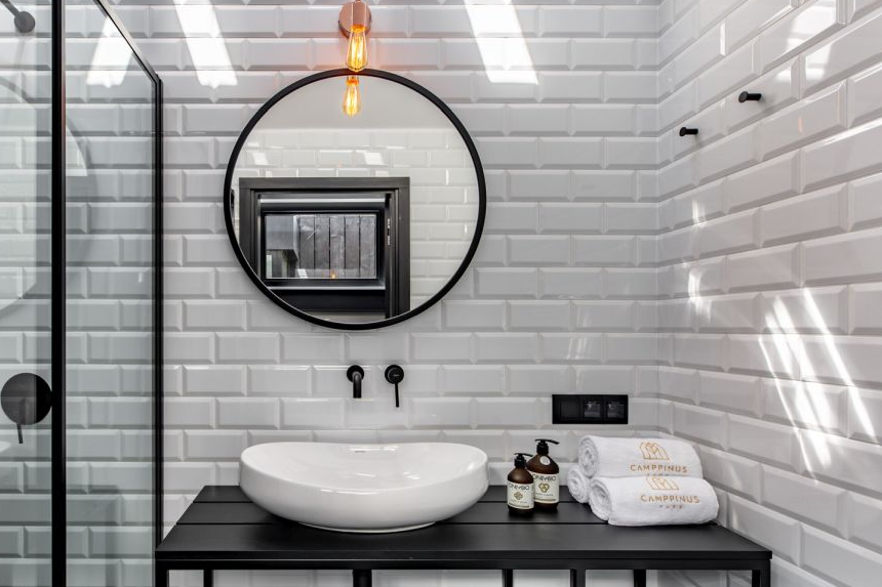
1. Determine the distance from the mirror frame at pixel [257, 277] to the rolled white towel at pixel [652, 501].
(A) 4.42 metres (B) 1.13 metres (C) 1.78 metres (D) 2.80 metres
(B)
2. Determine the distance from the spot at pixel [336, 294] to the spot at pixel [241, 164].
(A) 0.25 metres (B) 0.44 metres (C) 0.15 metres
(B)
3. Determine the distance from the spot at pixel [663, 489] to the spot at pixel [443, 297].
(A) 0.42 metres (B) 0.73 metres (C) 0.13 metres (D) 0.24 metres
(B)
4. Estimate the distance between the camera and the rolled white towel at pixel [652, 501].
(A) 1.75 metres (B) 3.14 metres
(A)
5. please estimate depth for the spot at pixel [663, 489]
(A) 3.03 metres (B) 1.76 metres
(B)
6. From the camera, how far is the spot at pixel [443, 297]?
(A) 1.19 metres (B) 2.13 metres (C) 0.67 metres
(B)
